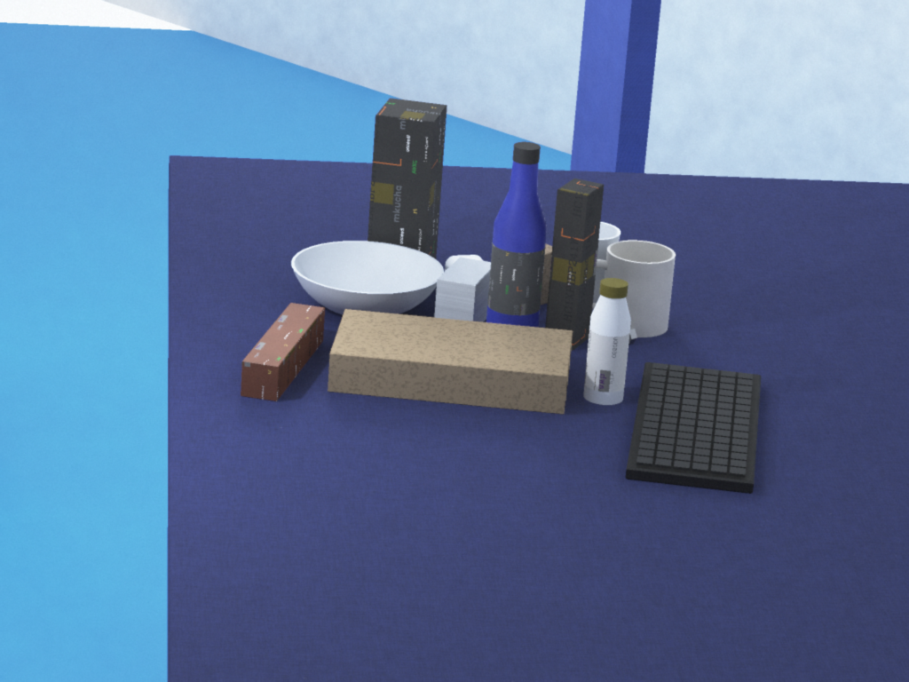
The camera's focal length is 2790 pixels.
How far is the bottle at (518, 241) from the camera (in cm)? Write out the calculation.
Actual span ≈ 20.9 cm
Edge pixels: (512, 324), (527, 142)
Span in the image = √((527 − 512)² + (324 − 142)²) = 183 px
Distance = focal length × actual span ÷ span in the image = 2790 × 20.9 ÷ 183 = 318.6 cm
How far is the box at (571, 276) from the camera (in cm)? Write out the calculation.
Actual span ≈ 17.2 cm
Edge pixels: (567, 330), (581, 179)
Span in the image = √((581 − 567)² + (330 − 179)²) = 152 px
Distance = focal length × actual span ÷ span in the image = 2790 × 17.2 ÷ 152 = 315.7 cm
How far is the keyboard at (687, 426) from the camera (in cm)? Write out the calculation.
Actual span ≈ 12.9 cm
Edge pixels: (635, 420), (756, 434)
Span in the image = √((756 − 635)² + (434 − 420)²) = 122 px
Distance = focal length × actual span ÷ span in the image = 2790 × 12.9 ÷ 122 = 295.0 cm
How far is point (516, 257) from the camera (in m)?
3.13
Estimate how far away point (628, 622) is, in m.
2.55
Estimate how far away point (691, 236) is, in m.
3.58
